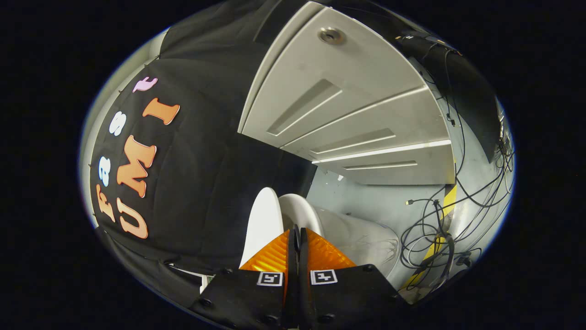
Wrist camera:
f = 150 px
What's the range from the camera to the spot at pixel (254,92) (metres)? 0.193
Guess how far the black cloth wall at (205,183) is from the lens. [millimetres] 861
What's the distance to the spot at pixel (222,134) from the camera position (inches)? 34.5
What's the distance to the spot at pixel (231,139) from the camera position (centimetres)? 91.3
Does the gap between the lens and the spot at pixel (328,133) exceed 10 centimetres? Yes
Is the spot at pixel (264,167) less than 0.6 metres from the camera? No
